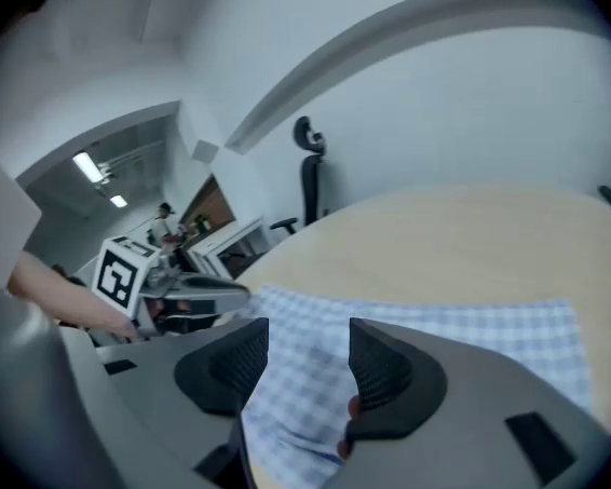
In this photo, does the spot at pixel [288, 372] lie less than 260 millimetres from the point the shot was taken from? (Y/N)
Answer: Y
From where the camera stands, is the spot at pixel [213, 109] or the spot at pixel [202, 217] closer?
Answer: spot at pixel [213, 109]
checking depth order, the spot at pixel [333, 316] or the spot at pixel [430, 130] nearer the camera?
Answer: spot at pixel [333, 316]
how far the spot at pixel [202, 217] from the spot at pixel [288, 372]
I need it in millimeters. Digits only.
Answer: 3754
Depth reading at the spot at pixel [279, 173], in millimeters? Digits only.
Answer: 1269
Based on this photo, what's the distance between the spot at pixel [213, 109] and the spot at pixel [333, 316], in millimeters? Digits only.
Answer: 1782
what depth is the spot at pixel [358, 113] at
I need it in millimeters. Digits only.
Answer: 697
